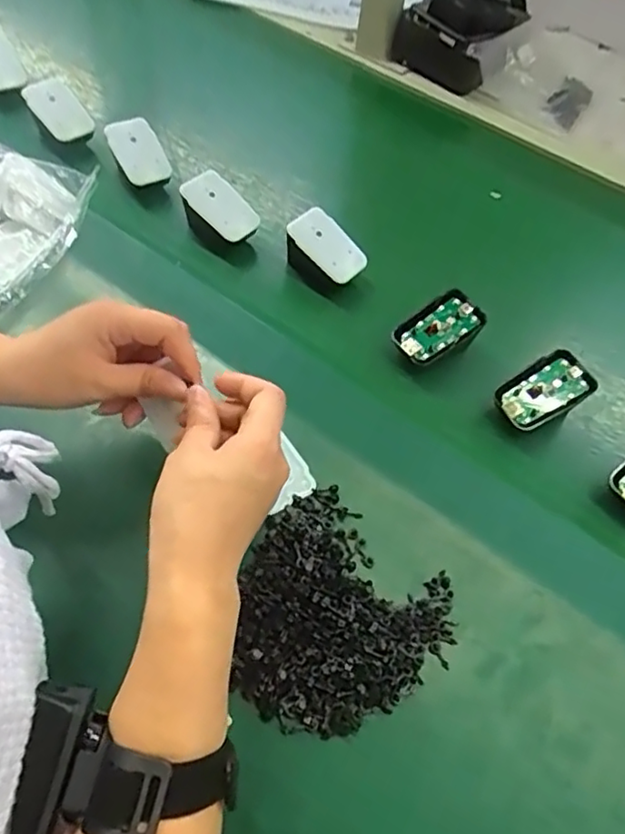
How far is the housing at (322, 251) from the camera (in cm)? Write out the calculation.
Opposite edges: (298, 216), (354, 278)
Real size ≈ 7.0 cm
Size in pixels = √((354 − 298)² + (278 − 216)²) = 84 px
Focal length ≈ 610 px
Depth = focal length × real size / size in pixels = 610 × 7.0 / 84 = 50.8 cm
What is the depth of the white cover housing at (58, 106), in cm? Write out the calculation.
Opposite edges: (36, 82), (81, 138)
Real size ≈ 6.9 cm
Size in pixels = √((81 − 36)² + (138 − 82)²) = 72 px
Depth = focal length × real size / size in pixels = 610 × 6.9 / 72 = 58.5 cm
